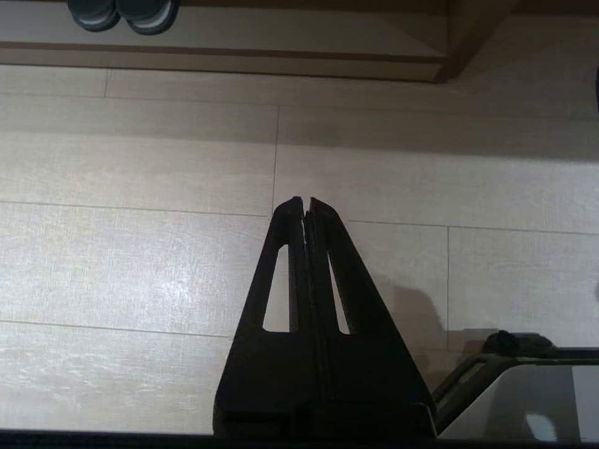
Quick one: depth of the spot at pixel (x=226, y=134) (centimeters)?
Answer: Along the camera's viewing axis, the spot at pixel (x=226, y=134) is 68.8 centimeters out.
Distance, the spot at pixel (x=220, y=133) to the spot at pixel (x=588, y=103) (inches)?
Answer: The 3D distance between the spot at pixel (x=220, y=133) and the spot at pixel (x=588, y=103) comes to 24.5 inches.
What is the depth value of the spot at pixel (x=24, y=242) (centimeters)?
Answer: The distance from the camera to the spot at pixel (x=24, y=242) is 64.4 centimeters.
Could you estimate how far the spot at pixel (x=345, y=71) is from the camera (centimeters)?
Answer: In this image, the depth of the spot at pixel (x=345, y=71) is roughly 68.7 centimeters.
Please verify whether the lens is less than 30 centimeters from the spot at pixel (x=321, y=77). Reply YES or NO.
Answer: NO
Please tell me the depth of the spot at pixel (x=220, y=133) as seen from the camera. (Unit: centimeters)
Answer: The distance from the camera to the spot at pixel (x=220, y=133) is 68.8 centimeters.
